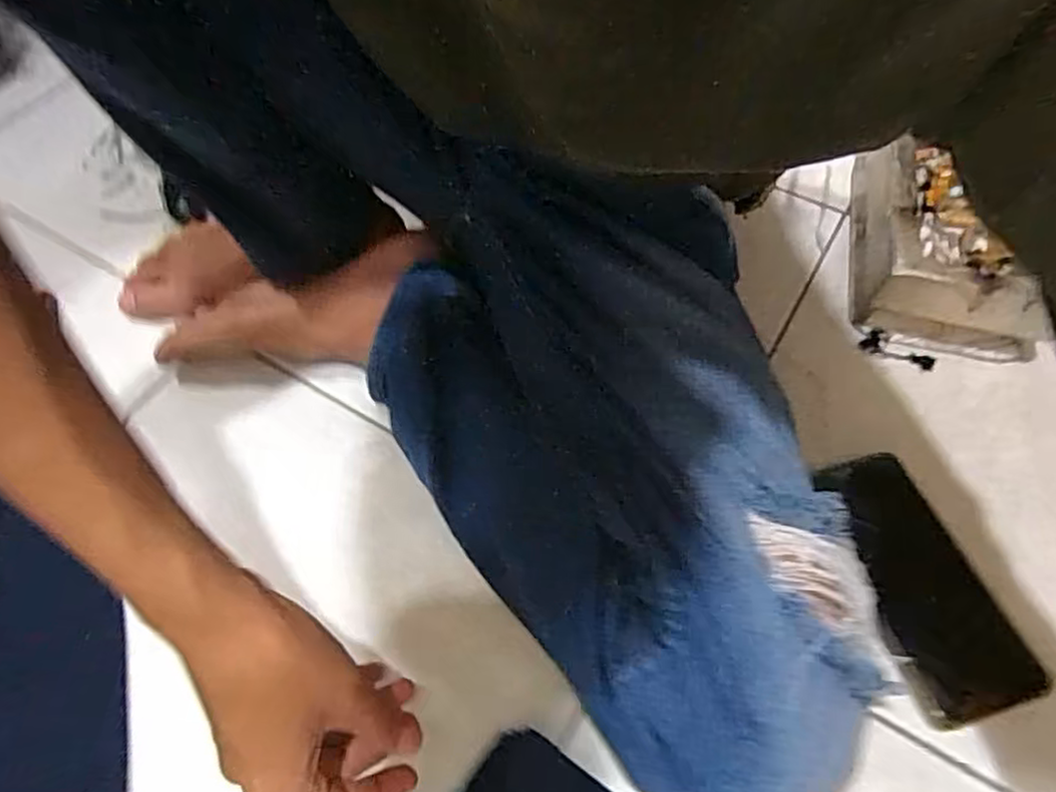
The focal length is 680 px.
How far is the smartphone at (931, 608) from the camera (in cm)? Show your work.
Opposite edges: (846, 461), (998, 714)
True size parallel to the image plane ≈ 18.8 cm
Size in pixels = √((998 - 846)² + (714 - 461)²) = 295 px
Distance = focal length × true size / size in pixels = 680 × 18.8 / 295 = 43.3 cm
